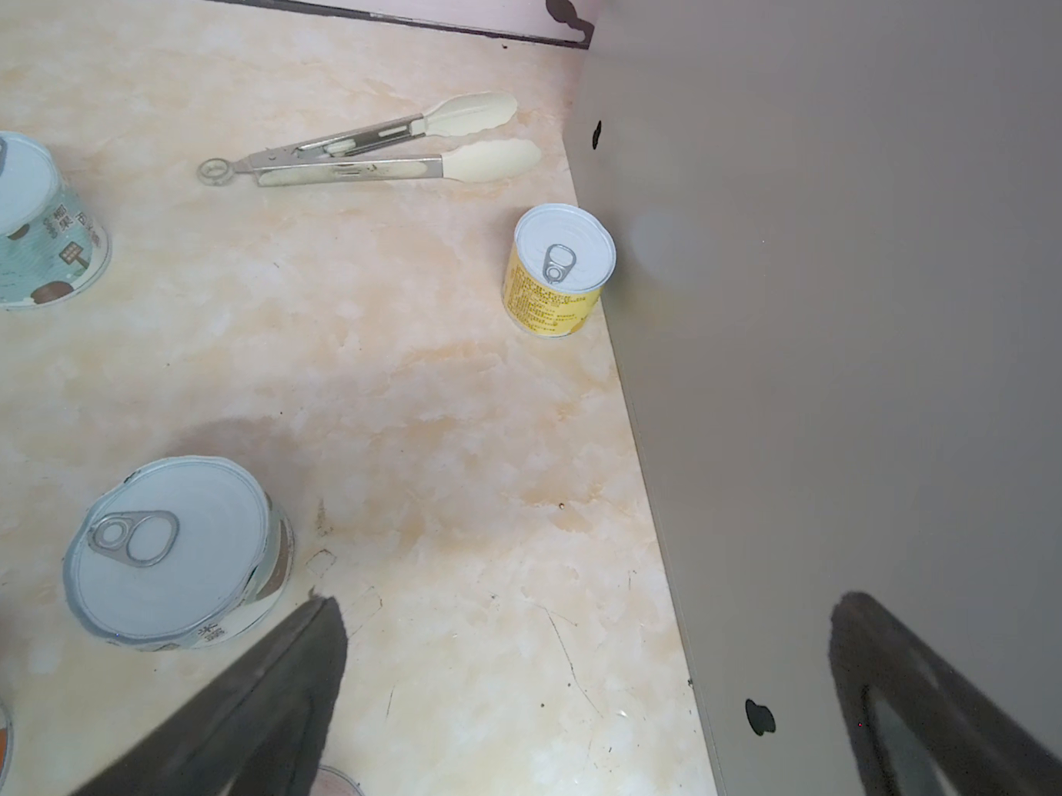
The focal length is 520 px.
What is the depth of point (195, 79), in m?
0.42
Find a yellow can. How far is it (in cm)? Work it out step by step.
Pixel: (561, 262)
Edge pixels: (509, 260), (606, 281)
Span in the image = √((606 - 509)² + (281 - 260)²) = 99 px
Actual span ≈ 7.0 cm
Depth = focal length × actual span / span in the image = 520 × 7.0 / 99 = 36.8 cm
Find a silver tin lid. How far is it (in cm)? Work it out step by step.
Pixel: (166, 551)
Edge pixels: (122, 483), (213, 619)
Span in the image = √((213 - 122)² + (619 - 483)²) = 164 px
Actual span ≈ 7.1 cm
Depth = focal length × actual span / span in the image = 520 × 7.1 / 164 = 22.5 cm
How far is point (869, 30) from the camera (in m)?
0.18
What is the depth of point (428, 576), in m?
0.30
